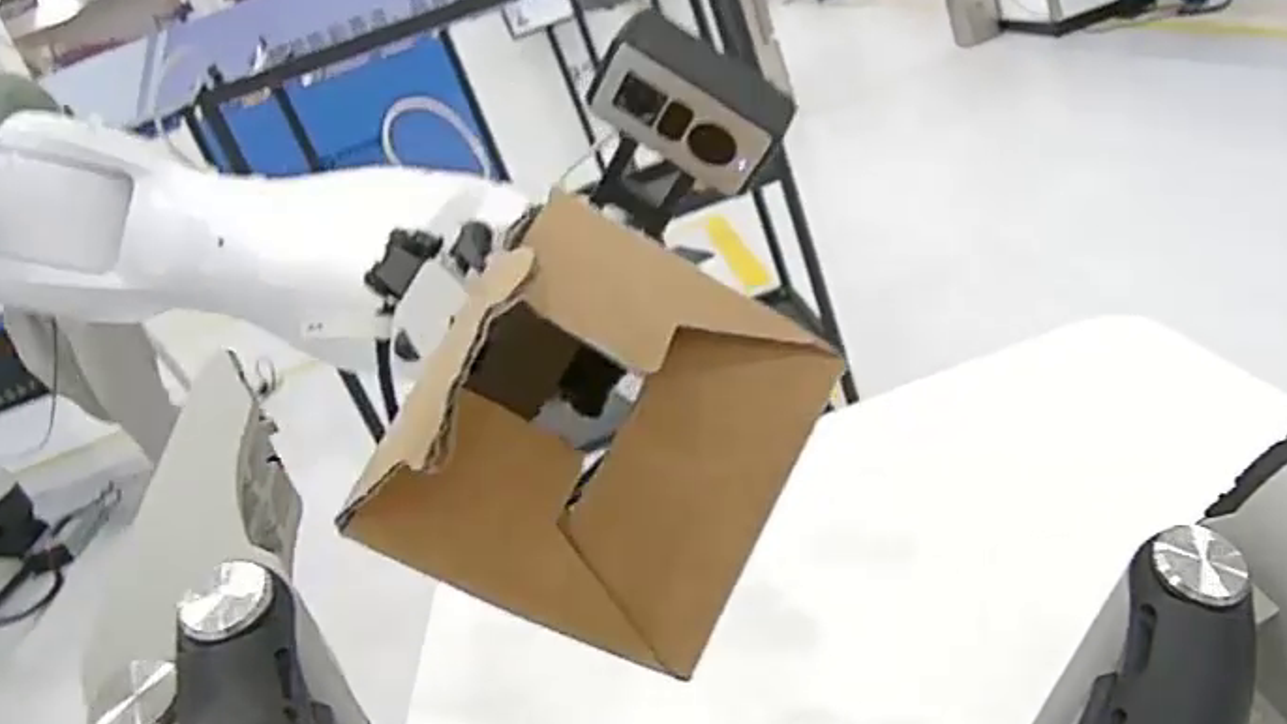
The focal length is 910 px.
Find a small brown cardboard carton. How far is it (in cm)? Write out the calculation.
Location: (627, 559)
Edge pixels: (508, 608), (683, 262)
Size in pixels = √((683 - 508)² + (608 - 262)²) = 388 px
Physical size ≈ 8.3 cm
Distance from the camera = focal length × physical size / size in pixels = 910 × 8.3 / 388 = 19.5 cm
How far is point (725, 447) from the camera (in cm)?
20.3
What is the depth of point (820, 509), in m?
0.622
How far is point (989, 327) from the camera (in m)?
2.139
